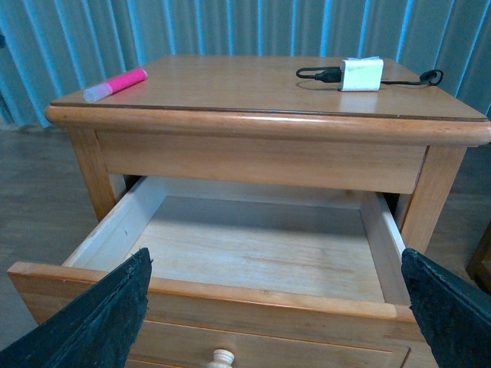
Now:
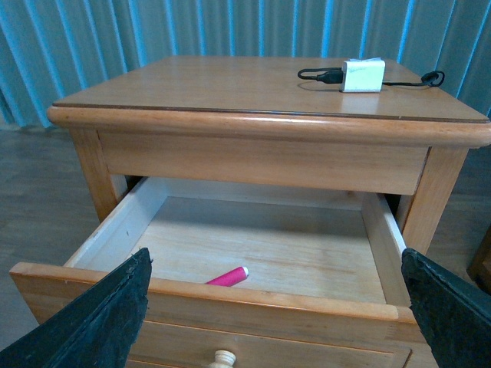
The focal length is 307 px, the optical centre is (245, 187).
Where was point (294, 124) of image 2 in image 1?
[293, 123]
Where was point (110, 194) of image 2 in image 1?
[109, 193]
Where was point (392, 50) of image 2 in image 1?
[391, 50]
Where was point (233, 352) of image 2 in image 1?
[231, 351]
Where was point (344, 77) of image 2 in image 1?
[342, 76]
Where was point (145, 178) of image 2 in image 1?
[143, 177]
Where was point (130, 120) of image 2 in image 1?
[128, 120]
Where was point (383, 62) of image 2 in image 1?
[381, 61]
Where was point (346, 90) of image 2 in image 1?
[344, 89]
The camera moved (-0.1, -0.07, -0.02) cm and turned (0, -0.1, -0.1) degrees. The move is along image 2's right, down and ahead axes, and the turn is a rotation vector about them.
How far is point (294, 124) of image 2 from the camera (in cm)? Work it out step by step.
Match in image 1: (293, 123)
Lens distortion: small
Corrected for the turn = (293, 123) rotated by (0, 0.1, 0.1) degrees = (294, 123)
Disparity in y = 123 − 124 = -1 px, too small to triangulate
Depth ≈ 29.9 cm
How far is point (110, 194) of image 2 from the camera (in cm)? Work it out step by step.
Match in image 1: (109, 193)
Lens distortion: small
Corrected for the turn = (109, 193) rotated by (0, 0.1, 0.1) degrees = (110, 193)
Disparity in y = 193 − 194 = -1 px, too small to triangulate
Depth ≈ 39.8 cm
